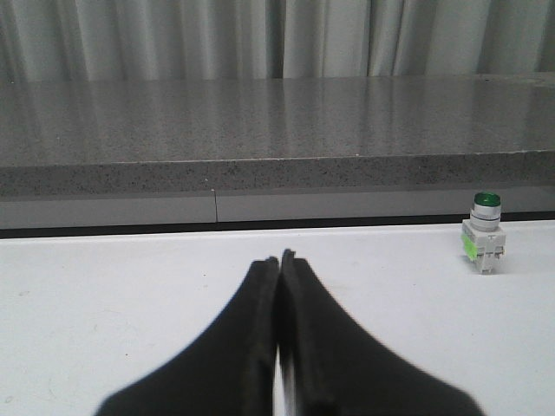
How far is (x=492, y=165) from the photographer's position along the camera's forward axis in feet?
1.678

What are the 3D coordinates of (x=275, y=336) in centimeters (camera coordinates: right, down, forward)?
(-0.1, 3.3, 9.5)

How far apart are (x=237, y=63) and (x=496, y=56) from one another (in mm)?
677

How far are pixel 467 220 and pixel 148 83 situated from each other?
0.800 metres

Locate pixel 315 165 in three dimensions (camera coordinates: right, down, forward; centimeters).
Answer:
(4.4, -3.0, 50.2)

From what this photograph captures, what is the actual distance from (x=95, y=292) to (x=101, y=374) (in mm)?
110

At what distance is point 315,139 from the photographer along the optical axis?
22.33 inches

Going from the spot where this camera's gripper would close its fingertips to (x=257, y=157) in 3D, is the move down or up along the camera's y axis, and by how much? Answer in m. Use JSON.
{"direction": "up", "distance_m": 0.072}

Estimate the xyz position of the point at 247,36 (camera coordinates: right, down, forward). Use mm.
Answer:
(-75, -381, 1064)

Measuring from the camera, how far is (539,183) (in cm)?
52.7

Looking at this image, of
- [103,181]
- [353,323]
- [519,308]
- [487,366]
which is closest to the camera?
[353,323]

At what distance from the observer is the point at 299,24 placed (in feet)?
3.426

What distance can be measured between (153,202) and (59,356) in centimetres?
21.0

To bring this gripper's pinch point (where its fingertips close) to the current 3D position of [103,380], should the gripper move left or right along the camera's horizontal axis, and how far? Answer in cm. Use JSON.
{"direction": "left", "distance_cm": 13.1}

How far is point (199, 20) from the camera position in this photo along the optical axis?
1.024 m

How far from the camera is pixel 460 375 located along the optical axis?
0.328m

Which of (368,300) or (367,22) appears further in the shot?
(367,22)

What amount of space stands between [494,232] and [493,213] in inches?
0.82

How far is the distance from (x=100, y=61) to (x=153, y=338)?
2.836 ft

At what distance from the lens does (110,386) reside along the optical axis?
321mm

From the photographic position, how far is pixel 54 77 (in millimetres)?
1054

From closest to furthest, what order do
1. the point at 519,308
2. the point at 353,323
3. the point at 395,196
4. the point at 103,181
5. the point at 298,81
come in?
the point at 353,323, the point at 519,308, the point at 103,181, the point at 395,196, the point at 298,81

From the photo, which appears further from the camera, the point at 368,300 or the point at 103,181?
the point at 103,181

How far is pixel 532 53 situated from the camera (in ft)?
3.701

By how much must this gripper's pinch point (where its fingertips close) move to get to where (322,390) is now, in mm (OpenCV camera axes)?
(6, -7, -61)

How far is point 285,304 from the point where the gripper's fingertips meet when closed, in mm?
20

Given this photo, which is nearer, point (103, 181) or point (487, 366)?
point (487, 366)
